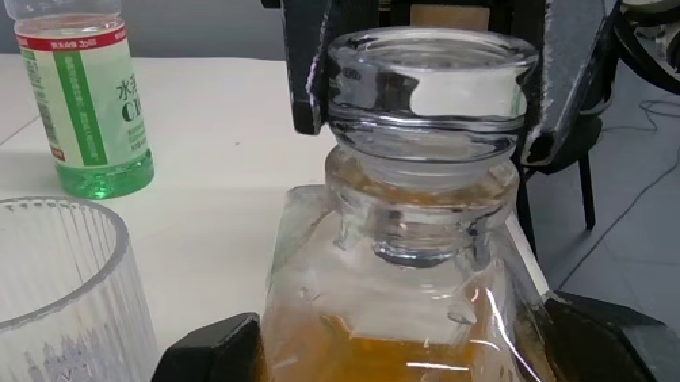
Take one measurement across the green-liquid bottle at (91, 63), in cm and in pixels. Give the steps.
Actual span: about 6.1 cm
Opposite edges: (31, 82), (129, 52)
Span in pixels = sqrt((129 - 31)^2 + (82 - 52)^2) = 102 px
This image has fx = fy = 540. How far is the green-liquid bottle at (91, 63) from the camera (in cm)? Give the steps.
Depth = focal length * actual span / span in pixels = 540 * 6.1 / 102 = 32.3 cm
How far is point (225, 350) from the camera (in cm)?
7.8
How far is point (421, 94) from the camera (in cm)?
7.0
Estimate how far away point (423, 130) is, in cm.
7.3
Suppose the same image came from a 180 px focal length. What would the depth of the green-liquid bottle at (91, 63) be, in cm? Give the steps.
Depth = focal length * actual span / span in pixels = 180 * 6.1 / 102 = 10.8 cm
